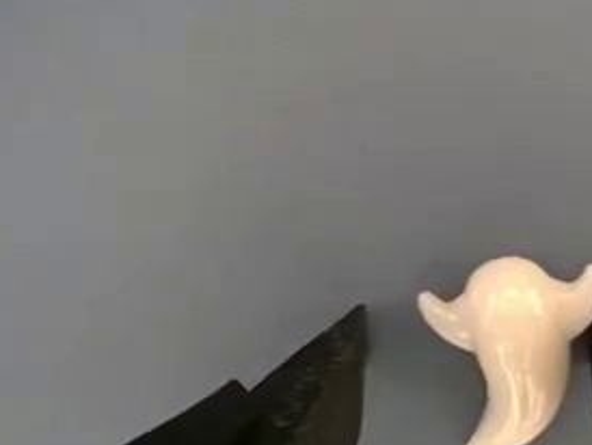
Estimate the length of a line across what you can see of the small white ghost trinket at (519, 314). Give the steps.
True size ≈ 2.4 cm
Edge pixels: (501, 257), (552, 416)
Size in the image = √((552 − 501)² + (416 − 257)²) = 167 px
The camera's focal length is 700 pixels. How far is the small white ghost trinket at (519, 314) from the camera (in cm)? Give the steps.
Depth = focal length × true size / size in the image = 700 × 2.4 / 167 = 10.1 cm
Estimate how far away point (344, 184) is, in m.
0.10
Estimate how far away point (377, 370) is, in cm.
10.7
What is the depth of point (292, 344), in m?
0.11
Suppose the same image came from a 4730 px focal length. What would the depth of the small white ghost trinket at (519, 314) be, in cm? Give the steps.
Depth = focal length × true size / size in the image = 4730 × 2.4 / 167 = 68.0 cm
